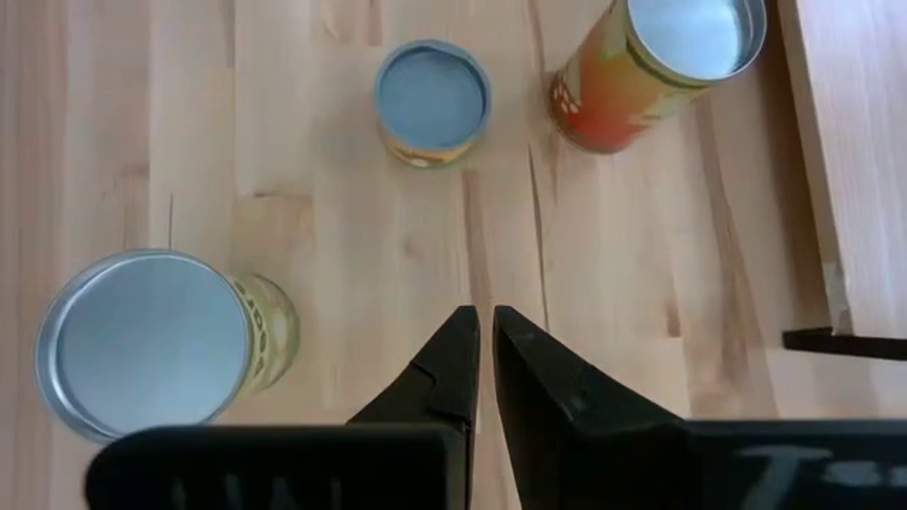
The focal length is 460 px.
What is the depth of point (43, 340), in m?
0.156
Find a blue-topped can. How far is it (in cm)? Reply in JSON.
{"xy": [431, 98], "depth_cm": 25.8}
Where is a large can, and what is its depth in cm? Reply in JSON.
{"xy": [156, 340], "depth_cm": 16.1}
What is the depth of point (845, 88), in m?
0.273
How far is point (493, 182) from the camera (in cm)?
28.4
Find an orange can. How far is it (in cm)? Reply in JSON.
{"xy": [659, 57], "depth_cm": 19.9}
